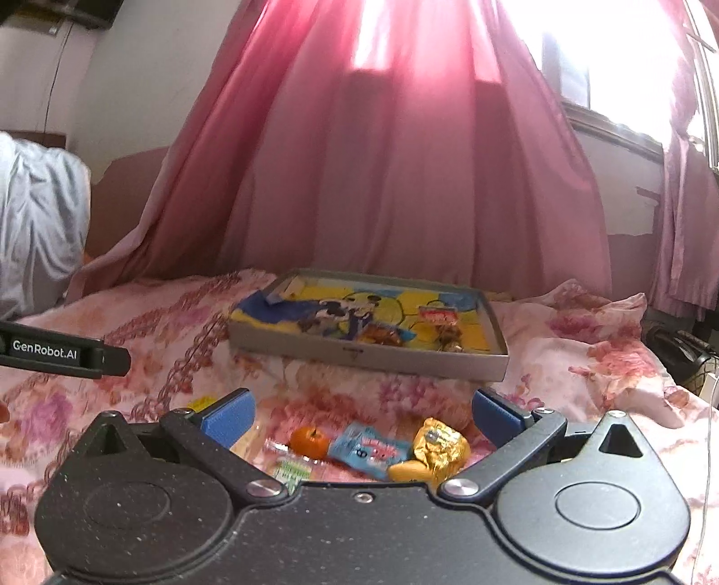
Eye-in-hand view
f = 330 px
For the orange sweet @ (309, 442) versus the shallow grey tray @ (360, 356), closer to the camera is the orange sweet.
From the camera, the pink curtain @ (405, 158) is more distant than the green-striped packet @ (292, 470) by 16.9 inches.
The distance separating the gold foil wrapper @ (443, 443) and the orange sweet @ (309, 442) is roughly 5.3 inches.
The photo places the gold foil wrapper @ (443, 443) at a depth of 12.5 inches.
